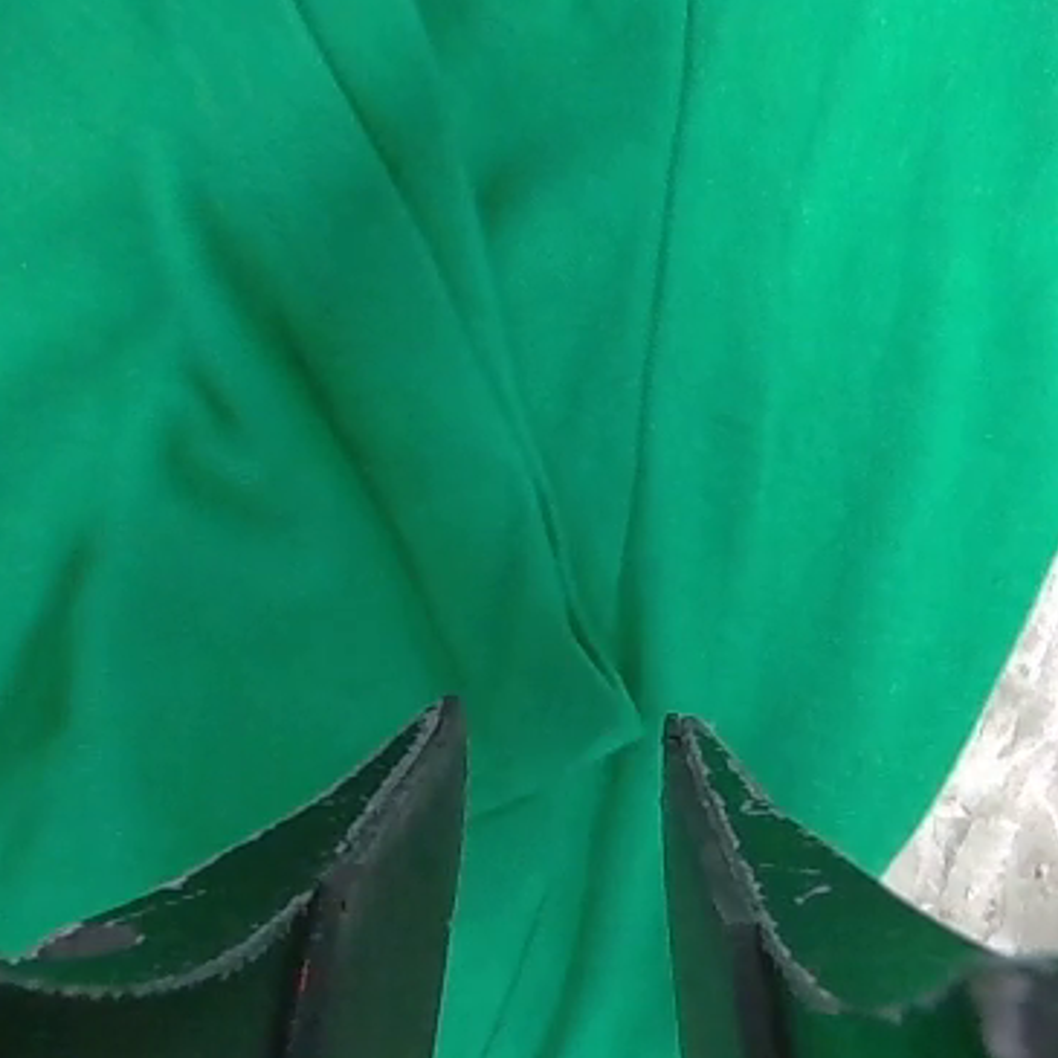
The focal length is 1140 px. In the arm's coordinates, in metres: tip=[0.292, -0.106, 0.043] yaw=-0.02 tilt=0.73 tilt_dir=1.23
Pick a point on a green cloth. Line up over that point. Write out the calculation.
Green cloth: pixel (253, 328)
Going straight down, the gripper lands at: (526, 691)
Offset right in the image ~ -0.038 m
Offset up in the image ~ 0.052 m
Image right, in the arm's axes = (cos(yaw), sin(yaw)) = (cos(-0.02), sin(-0.02)) = (1.000, -0.020)
Image up, in the arm's axes = (-sin(yaw), cos(yaw)) = (0.020, 1.000)
Move = offset right * image right + offset up * image up = -0.038 * (1.000, -0.020) + 0.052 * (0.020, 1.000) = (-0.037, 0.053) m
New position = tip + move = (0.292, -0.106) + (-0.037, 0.053) = (0.255, -0.053) m
Distance to move = sqrt((-0.037)**2 + 0.053**2) = 0.065 m
Already lined up (within 0.02 m)? 0.065 >= 0.02, so no
